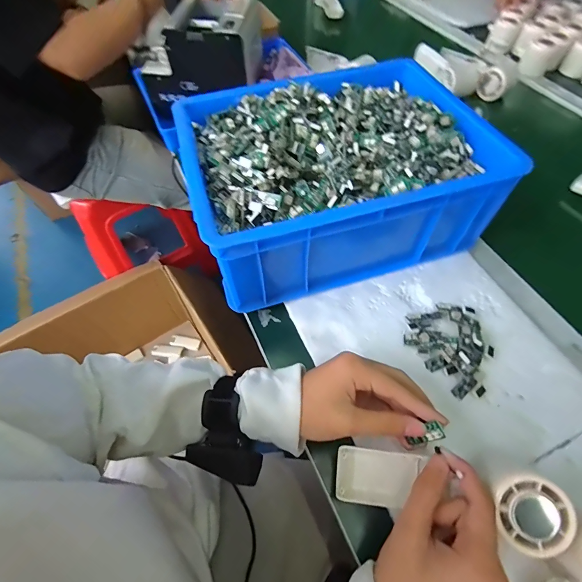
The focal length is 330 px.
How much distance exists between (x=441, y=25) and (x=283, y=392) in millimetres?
1107

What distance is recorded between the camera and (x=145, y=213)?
1.366 metres

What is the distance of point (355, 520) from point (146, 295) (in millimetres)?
847

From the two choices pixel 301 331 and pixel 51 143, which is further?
pixel 51 143

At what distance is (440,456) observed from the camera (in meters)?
0.265

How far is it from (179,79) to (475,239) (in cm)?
51.1

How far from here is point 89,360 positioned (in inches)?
13.17

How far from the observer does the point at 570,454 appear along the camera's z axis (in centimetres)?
30.7

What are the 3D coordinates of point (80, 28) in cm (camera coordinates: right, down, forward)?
(-37.7, -47.0, 58.8)

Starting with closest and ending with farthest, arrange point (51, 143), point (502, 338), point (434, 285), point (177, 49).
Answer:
point (502, 338) → point (434, 285) → point (177, 49) → point (51, 143)

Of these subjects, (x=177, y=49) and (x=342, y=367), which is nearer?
(x=342, y=367)

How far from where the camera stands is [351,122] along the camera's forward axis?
39.7 centimetres

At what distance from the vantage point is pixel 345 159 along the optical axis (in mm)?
358

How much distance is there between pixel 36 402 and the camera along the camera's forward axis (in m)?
0.238

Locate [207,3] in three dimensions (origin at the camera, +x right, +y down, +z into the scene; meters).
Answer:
(-0.138, -0.472, 0.541)

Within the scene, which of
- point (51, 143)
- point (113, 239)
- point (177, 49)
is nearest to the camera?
point (177, 49)

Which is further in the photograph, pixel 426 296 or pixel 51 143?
pixel 51 143

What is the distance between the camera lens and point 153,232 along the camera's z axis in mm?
1378

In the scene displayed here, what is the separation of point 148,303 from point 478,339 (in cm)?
92.4

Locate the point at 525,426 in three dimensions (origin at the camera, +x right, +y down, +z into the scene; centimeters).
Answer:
(22.7, 13.1, 31.9)

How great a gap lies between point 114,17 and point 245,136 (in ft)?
1.590

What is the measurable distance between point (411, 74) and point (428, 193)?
0.253 metres

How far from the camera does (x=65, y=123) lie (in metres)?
0.734
